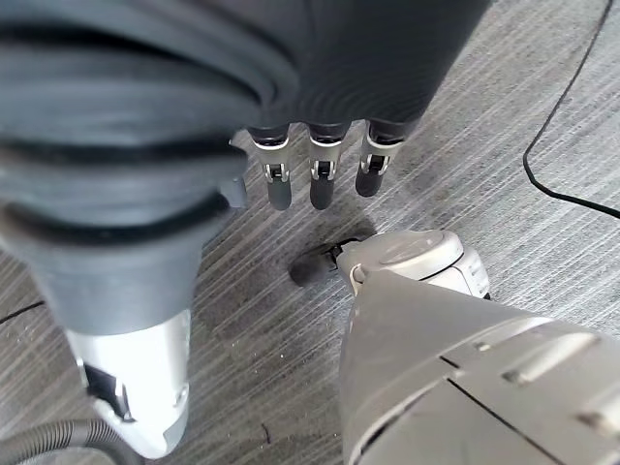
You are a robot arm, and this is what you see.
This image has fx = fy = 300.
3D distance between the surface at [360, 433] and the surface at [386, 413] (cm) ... 1.3
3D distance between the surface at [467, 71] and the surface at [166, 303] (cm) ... 63.4
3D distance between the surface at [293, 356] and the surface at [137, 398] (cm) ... 58.8
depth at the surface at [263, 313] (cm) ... 63.5
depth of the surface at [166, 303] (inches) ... 2.9
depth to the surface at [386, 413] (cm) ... 12.0
